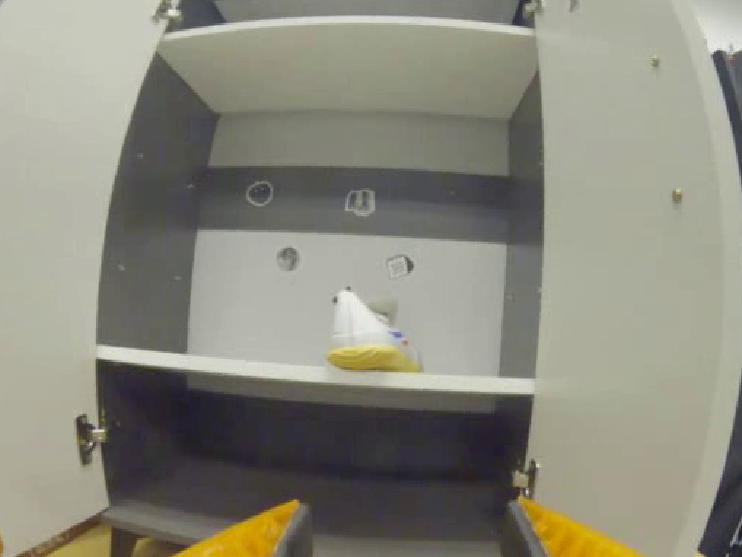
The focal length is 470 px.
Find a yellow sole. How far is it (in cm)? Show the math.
Position in the image: (363, 357)
Endpoints: (327, 357), (408, 357)
Span in pixels = 408 - 327 = 81 px
True span: about 7.4 cm
Depth = focal length * true span / span in pixels = 470 * 7.4 / 81 = 42.9 cm
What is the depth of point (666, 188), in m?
0.21
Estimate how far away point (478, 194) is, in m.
0.71
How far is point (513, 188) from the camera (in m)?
0.67
